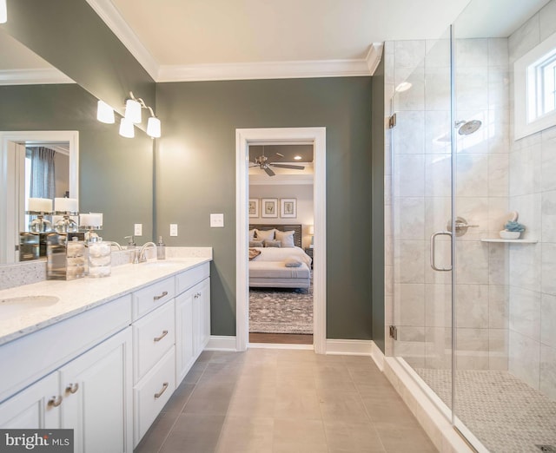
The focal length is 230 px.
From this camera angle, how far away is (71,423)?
761mm

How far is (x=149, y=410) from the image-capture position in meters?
1.18

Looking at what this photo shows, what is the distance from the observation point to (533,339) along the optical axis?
155cm

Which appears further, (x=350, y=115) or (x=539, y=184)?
(x=350, y=115)

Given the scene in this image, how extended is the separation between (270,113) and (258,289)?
113 inches

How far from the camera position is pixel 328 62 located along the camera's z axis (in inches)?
80.3

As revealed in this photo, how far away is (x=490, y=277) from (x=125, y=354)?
94.0 inches

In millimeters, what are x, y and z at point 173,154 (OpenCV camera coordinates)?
(-999, -692, 2162)

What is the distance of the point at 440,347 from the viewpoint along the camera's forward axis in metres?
1.68

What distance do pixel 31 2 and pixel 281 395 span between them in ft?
8.74

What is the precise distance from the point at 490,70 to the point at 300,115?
1426mm

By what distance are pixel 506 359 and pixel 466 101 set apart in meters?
1.92

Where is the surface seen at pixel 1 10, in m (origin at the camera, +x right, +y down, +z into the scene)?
(-1.24, -0.97, 1.02)

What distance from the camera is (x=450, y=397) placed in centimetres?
134

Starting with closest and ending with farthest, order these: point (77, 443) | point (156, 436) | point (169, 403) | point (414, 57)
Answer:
1. point (77, 443)
2. point (156, 436)
3. point (169, 403)
4. point (414, 57)

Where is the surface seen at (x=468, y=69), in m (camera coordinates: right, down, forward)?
(1.38, -1.13, 1.64)

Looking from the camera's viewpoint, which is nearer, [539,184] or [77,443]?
[77,443]

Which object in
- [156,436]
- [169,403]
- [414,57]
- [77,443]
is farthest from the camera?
[414,57]

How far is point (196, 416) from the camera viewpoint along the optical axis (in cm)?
136

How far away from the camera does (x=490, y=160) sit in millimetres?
1685

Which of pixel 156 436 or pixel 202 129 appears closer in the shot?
pixel 156 436

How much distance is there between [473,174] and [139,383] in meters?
2.47

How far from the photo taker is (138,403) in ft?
3.60
